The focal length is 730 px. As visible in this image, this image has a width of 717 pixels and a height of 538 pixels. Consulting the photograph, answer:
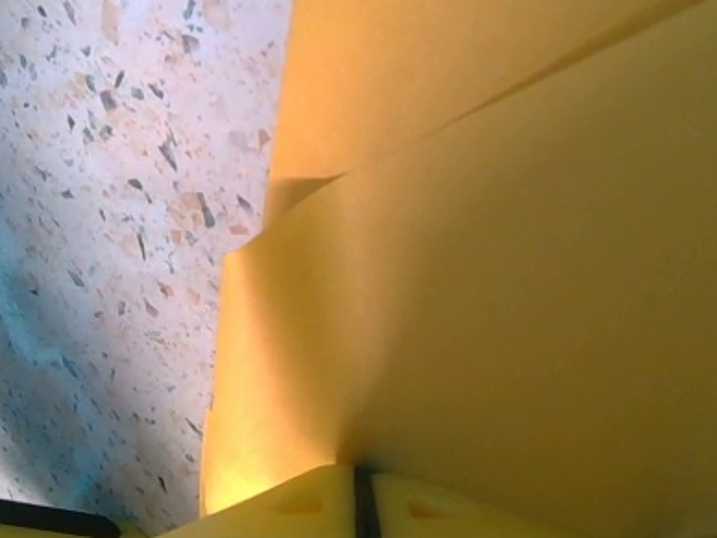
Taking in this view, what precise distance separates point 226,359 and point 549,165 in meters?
0.059

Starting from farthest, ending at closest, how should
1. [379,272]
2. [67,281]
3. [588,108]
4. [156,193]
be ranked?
[67,281], [156,193], [379,272], [588,108]

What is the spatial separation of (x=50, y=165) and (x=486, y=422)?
7.9 cm

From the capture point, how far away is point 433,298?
74 millimetres

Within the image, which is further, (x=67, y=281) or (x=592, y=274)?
(x=67, y=281)

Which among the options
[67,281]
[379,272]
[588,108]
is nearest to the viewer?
[588,108]

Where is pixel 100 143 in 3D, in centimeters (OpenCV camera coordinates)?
(-3.6, -1.8, 10.1)

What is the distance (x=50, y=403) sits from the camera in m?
0.159

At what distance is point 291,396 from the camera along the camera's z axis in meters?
0.097

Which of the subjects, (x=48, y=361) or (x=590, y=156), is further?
(x=48, y=361)

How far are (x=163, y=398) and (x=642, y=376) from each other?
0.083 m

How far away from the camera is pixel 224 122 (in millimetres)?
82

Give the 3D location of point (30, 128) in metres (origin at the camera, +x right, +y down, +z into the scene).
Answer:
(-0.051, -0.022, 0.112)

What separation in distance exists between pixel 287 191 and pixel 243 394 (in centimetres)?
3.7

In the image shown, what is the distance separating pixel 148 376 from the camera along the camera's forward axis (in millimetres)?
122

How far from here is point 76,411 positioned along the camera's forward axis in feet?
0.496

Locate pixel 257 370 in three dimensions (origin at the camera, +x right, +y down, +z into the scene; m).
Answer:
(-0.014, 0.014, 0.099)

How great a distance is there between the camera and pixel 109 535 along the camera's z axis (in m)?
0.152

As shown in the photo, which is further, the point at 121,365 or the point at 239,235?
the point at 121,365

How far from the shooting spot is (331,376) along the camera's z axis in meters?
0.089

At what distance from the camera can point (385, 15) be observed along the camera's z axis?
62mm

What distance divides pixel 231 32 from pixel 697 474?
6.1 cm

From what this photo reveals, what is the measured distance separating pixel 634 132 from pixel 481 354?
0.092 feet
